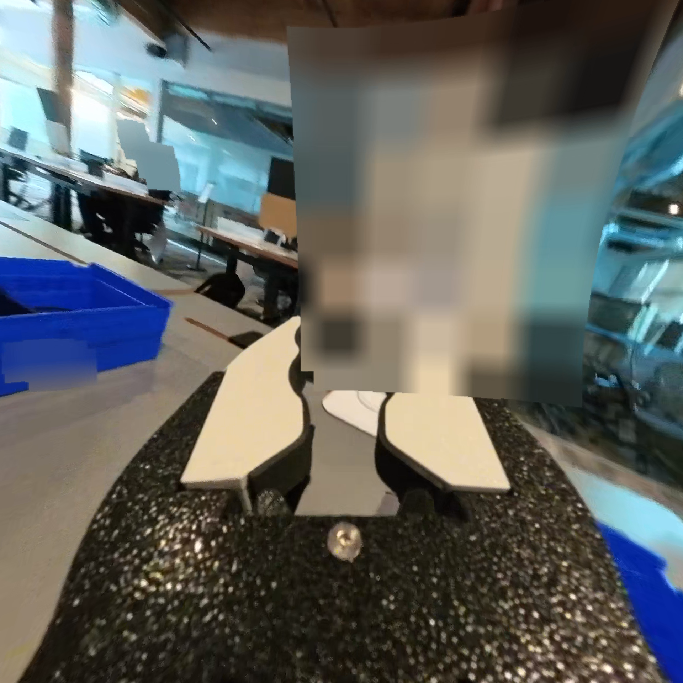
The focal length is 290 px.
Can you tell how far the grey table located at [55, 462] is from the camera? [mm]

about 274 mm

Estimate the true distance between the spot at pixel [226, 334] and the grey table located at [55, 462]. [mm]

about 408 mm

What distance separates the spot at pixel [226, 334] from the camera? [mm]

about 660 mm

